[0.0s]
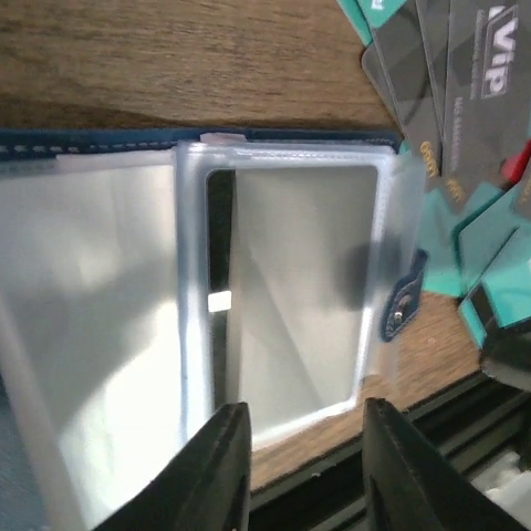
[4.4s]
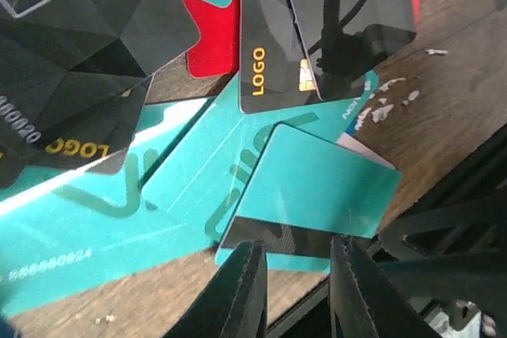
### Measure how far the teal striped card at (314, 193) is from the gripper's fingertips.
2.9 inches

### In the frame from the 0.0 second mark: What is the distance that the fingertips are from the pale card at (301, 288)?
1.9 inches

